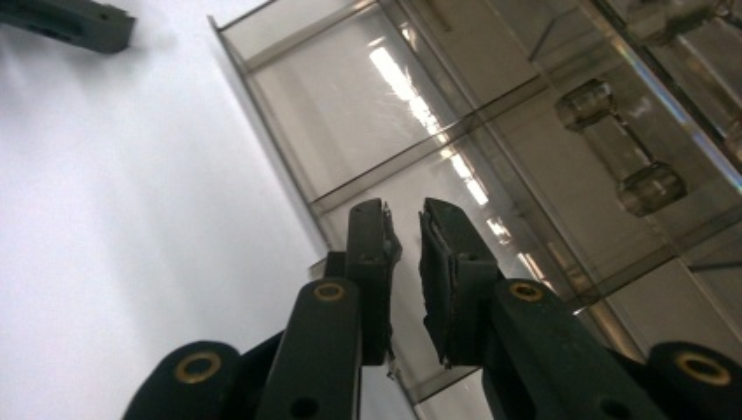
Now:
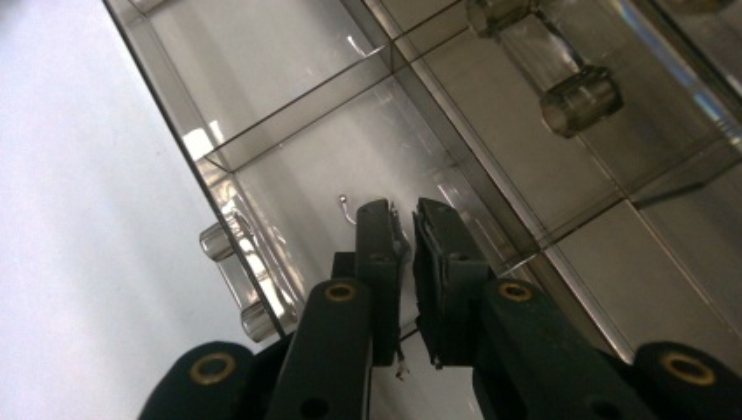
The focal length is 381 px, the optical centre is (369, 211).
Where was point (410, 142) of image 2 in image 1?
[481, 194]
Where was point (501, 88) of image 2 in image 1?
[563, 149]
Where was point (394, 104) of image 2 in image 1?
[468, 159]
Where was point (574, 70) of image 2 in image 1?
[645, 163]
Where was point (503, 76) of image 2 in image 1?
[565, 139]
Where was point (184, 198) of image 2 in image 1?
[283, 233]
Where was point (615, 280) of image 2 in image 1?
[666, 328]
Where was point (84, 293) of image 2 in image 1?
[196, 310]
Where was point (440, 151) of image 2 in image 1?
[507, 203]
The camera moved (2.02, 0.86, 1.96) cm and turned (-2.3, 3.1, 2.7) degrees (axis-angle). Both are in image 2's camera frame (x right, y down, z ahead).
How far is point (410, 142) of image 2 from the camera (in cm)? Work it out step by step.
Same point in image 1: (481, 194)
Lens distortion: small
Without the rotation = (481, 194) rotated by (2.3, -3.1, -2.7) degrees = (458, 174)
Shift in x = 458 - 410 = 48 px
Pixels from centre = 458 - 369 = 89 px
Depth = (focal length * move right - pixels from centre * move ahead) / shift = (381 * 2.02 - 89 * 1.96) / 48 = (769.62 - 174.44) / 48 = 595.18 / 48 = 12.4 cm
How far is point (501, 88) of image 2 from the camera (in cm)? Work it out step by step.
Same point in image 1: (563, 149)
Lens distortion: small
Without the rotation = (563, 149) rotated by (2.3, -3.1, -2.7) degrees = (536, 127)
Shift in y = 127 - 88 = 39 px
Pixels from centre = 127 - 211 = -84 px
Depth = (focal length * move down - pixels from centre * move ahead) / shift = (381 * 0.86 - (-84) * 1.96) / 39 = (327.66 - (-164.64)) / 39 = 492.3 / 39 = 12.6 cm
